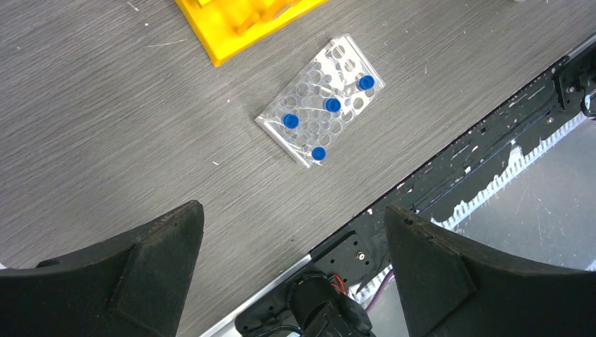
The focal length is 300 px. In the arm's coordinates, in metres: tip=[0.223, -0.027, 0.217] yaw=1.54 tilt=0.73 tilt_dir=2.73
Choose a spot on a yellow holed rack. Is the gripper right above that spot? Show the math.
Yellow holed rack: at (230, 22)
Spot straight below the gripper: (237, 150)
Offset right in the picture ≈ -0.004 m
Offset up in the picture ≈ 0.129 m
Picture right, in the arm's axes = (cos(yaw), sin(yaw)) = (cos(1.54), sin(1.54)) = (0.031, 1.000)
Picture up, in the arm's axes = (-sin(yaw), cos(yaw)) = (-1.000, 0.031)
Move = offset right × picture right + offset up × picture up = -0.004 × (0.031, 1.000) + 0.129 × (-1.000, 0.031) = (-0.129, 0.000) m
Goal = tip + move = (0.223, -0.027) + (-0.129, 0.000) = (0.094, -0.027) m
Length of the move = √((-0.129)² + 0.000²) = 0.129 m
Lined up (within 0.02 m)? 0.129 ≥ 0.02, so no
